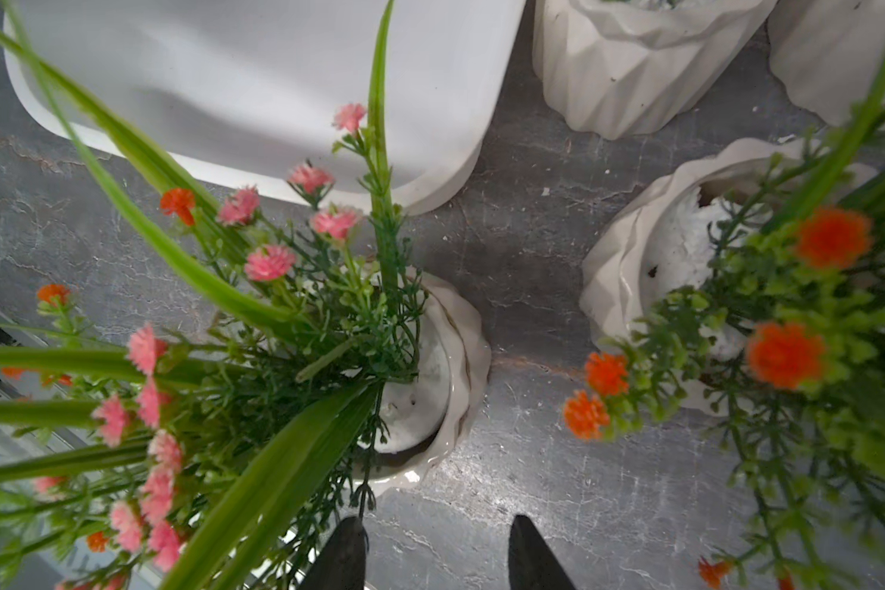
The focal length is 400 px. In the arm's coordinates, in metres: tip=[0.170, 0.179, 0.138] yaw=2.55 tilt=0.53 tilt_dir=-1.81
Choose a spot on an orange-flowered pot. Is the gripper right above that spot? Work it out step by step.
Orange-flowered pot: at (637, 272)
Where the gripper would land: (487, 427)
Gap right in the picture ≈ 0.057 m
Gap up in the picture ≈ 0.069 m
Picture right, in the arm's axes = (cos(yaw), sin(yaw)) = (cos(2.55), sin(2.55)) = (-0.830, 0.558)
Picture up, in the arm's axes = (-sin(yaw), cos(yaw)) = (-0.558, -0.830)
Move = gap right × picture right + gap up × picture up = 0.057 × (-0.830, 0.558) + 0.069 × (-0.558, -0.830) = (-0.086, -0.025) m
New position = tip + move = (0.170, 0.179) + (-0.086, -0.025) = (0.084, 0.154) m
Length of the move = √((-0.086)² + (-0.025)²) = 0.090 m
Lined up (within 0.02 m)? 0.090 ≥ 0.02, so no
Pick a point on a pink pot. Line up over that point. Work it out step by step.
Pink pot: at (445, 370)
Where the gripper would land: (487, 427)
Gap right in the picture ≈ -0.010 m
Gap up in the picture ≈ 0.035 m
Picture right, in the arm's axes = (cos(yaw), sin(yaw)) = (cos(2.55), sin(2.55)) = (-0.830, 0.558)
Picture up, in the arm's axes = (-sin(yaw), cos(yaw)) = (-0.558, -0.830)
Move = gap right × picture right + gap up × picture up = -0.010 × (-0.830, 0.558) + 0.035 × (-0.558, -0.830) = (-0.011, -0.035) m
New position = tip + move = (0.170, 0.179) + (-0.011, -0.035) = (0.159, 0.144) m
Length of the move = √((-0.011)² + (-0.035)²) = 0.037 m
Lined up before moving (within 0.02 m)? 0.037 ≥ 0.02, so no
